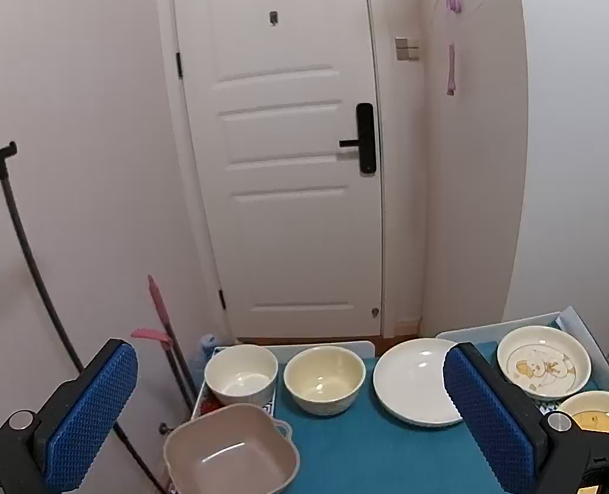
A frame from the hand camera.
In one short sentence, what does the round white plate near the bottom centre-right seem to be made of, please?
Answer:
It seems to be made of glazed ceramic.
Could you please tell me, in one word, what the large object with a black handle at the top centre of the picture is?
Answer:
Door
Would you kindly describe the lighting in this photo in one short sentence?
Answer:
The scene is lit by soft, fairly even indoor light.
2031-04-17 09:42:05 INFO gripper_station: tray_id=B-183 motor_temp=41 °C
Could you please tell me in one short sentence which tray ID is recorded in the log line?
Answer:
The recorded tray ID is B-183.
Verify: the surface at <508, 134> has smaller depth from the camera than the white duck plate near <543, 370>. True or false?
Answer:
false
How far would I have to move to get from the white duck plate near <543, 370> to the cream bowl near <323, 388> in a straight line (centimeters)?
Answer:
roughly 33.9 cm
